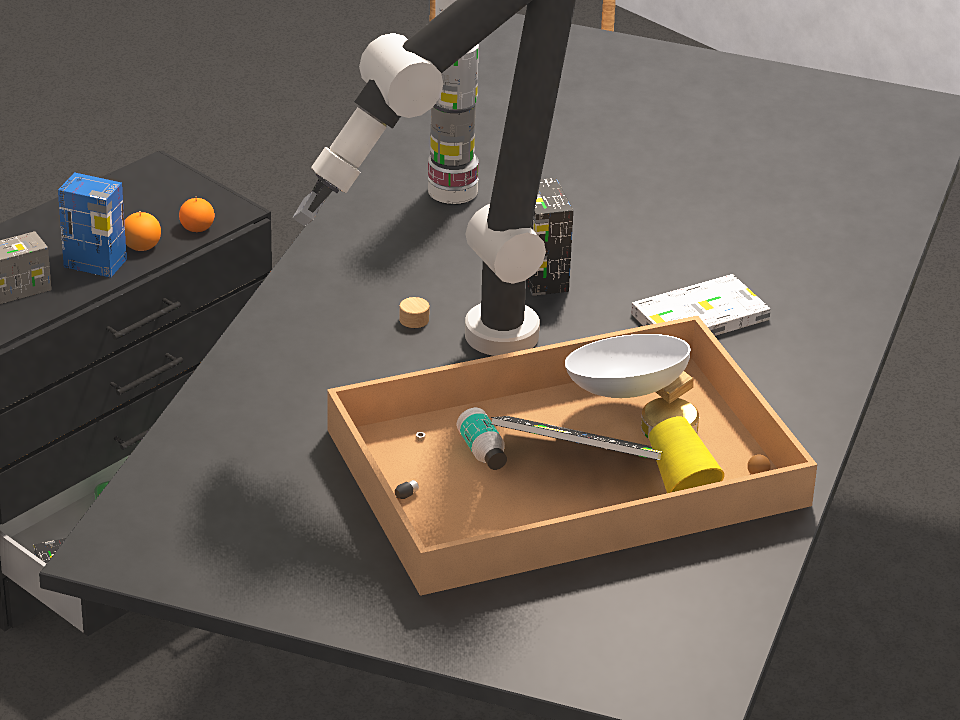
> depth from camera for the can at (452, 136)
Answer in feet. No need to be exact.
14ft.
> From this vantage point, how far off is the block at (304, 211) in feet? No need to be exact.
12ft.
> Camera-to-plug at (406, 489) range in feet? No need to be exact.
12ft.
